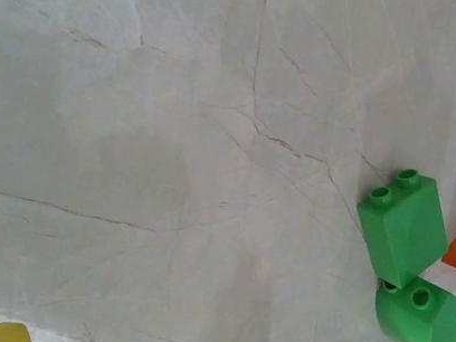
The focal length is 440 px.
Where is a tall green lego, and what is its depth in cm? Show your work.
Location: (400, 214)
Edge pixels: (392, 182), (416, 276)
Span in the image = √((416 − 392)² + (276 − 182)²) = 97 px
Actual span ≈ 4.2 cm
Distance = focal length × actual span / span in the image = 440 × 4.2 / 97 = 19.1 cm
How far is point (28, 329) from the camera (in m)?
0.131
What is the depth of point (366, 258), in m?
0.194
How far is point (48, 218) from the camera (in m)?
0.127
